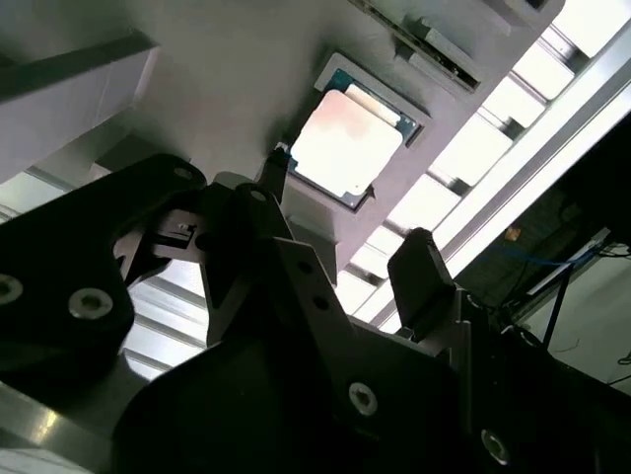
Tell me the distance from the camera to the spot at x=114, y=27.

17.1 centimeters

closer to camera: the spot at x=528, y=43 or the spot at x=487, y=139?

The spot at x=528, y=43

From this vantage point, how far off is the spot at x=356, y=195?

20.2 centimeters

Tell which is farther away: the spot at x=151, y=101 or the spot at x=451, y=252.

The spot at x=451, y=252

